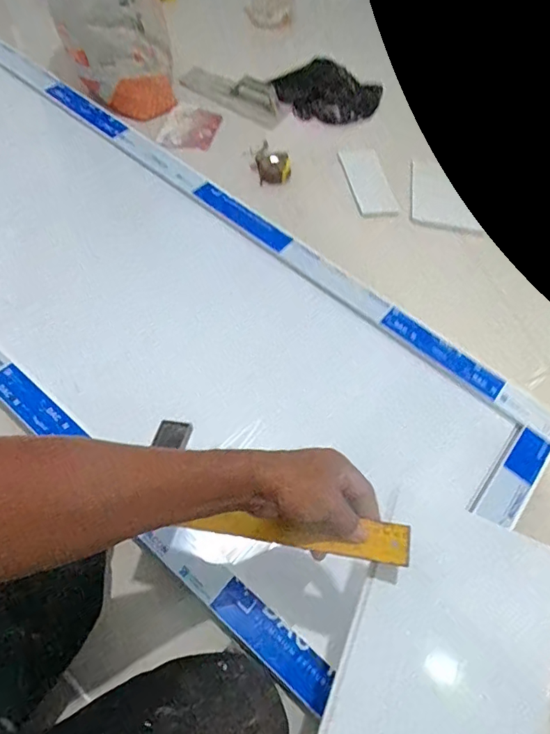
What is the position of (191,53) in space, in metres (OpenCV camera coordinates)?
(-0.231, -0.870, 1.323)

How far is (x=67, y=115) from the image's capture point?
1.03 meters

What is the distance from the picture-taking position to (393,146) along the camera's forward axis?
1154 millimetres

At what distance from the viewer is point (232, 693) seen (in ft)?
1.67

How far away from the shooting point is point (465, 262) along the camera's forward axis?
98.2 centimetres

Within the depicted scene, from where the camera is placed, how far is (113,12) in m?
0.95

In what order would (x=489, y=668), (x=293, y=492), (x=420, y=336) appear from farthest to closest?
(x=420, y=336), (x=489, y=668), (x=293, y=492)

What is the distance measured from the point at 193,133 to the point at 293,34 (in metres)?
0.49

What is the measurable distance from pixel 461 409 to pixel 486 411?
4.2 centimetres

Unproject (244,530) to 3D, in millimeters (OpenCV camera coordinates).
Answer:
(-31, 169, 492)

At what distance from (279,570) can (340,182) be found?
0.81 m

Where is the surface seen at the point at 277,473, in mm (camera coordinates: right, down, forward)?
(2, 92, 410)

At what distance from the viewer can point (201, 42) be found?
4.342 feet

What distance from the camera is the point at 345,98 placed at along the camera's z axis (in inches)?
46.35

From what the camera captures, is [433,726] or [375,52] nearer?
[433,726]

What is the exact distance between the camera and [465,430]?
0.79 m

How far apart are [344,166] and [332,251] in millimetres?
235

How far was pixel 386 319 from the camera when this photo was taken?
0.88 metres

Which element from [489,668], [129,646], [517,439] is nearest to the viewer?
[489,668]

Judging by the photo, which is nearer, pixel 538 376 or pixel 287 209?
pixel 538 376

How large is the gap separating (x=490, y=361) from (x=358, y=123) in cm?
67.3

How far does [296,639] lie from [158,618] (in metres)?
0.19

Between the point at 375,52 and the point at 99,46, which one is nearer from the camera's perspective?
the point at 99,46
